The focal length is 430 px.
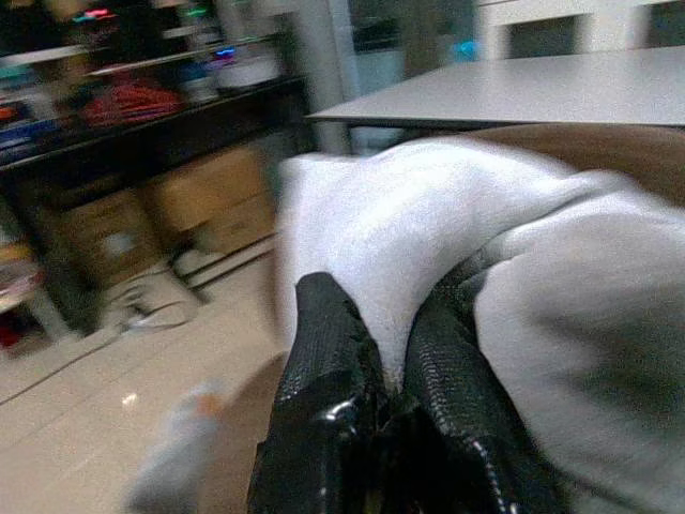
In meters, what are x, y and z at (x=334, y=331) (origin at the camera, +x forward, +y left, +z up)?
(0.065, 0.001, -0.012)

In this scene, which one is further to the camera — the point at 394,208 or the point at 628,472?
the point at 394,208

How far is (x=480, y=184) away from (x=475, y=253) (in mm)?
16

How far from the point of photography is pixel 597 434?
6.0cm

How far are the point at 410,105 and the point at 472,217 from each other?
0.932 meters

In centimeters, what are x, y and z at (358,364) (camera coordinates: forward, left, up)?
(6.0, -0.2, -1.5)

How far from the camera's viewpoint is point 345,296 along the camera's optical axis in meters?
0.074

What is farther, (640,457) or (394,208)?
(394,208)

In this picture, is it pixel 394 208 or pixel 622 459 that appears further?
pixel 394 208

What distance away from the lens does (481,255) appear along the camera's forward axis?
3.28 inches

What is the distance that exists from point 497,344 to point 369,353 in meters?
0.020

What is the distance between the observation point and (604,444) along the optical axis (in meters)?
0.060

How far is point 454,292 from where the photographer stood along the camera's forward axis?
0.077m

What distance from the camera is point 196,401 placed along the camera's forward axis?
794 millimetres

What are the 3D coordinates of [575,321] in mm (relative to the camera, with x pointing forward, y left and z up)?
(60, -32, -9)

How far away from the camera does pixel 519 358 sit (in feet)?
0.213

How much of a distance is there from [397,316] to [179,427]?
78.7 cm

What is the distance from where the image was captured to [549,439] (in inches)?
2.43

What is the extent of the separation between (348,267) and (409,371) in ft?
0.072

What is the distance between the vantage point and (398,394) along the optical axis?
64 mm

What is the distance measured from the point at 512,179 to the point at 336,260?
4.3 centimetres
